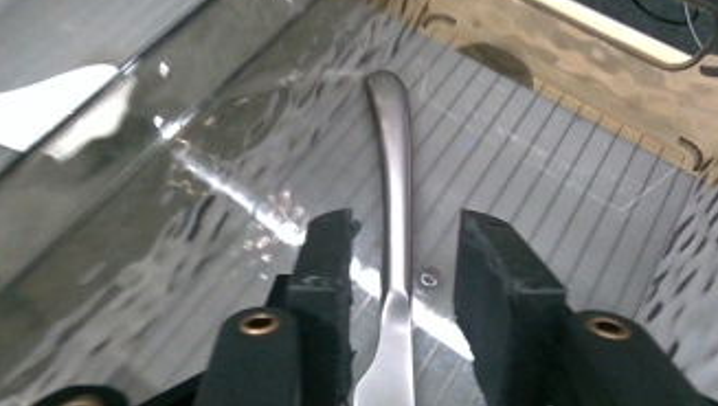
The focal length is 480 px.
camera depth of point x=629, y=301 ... 18.4 centimeters
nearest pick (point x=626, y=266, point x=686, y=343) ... point x=686, y=343
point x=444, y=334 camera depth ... 17.6 centimeters
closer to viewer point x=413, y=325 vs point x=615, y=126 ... point x=413, y=325
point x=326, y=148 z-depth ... 20.8 centimeters
